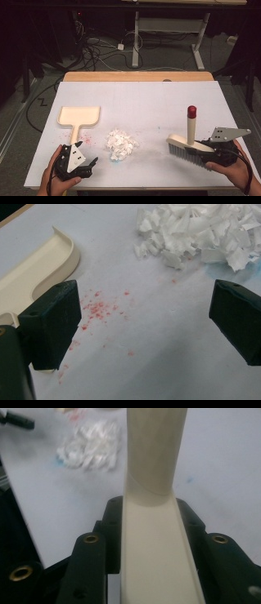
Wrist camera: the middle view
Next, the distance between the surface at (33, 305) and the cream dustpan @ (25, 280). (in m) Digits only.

0.180

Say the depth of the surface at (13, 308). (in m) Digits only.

0.210

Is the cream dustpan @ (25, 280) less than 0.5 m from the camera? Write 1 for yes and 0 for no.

1

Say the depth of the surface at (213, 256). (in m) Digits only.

0.160

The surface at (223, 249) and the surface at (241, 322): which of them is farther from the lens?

surface at (223, 249)

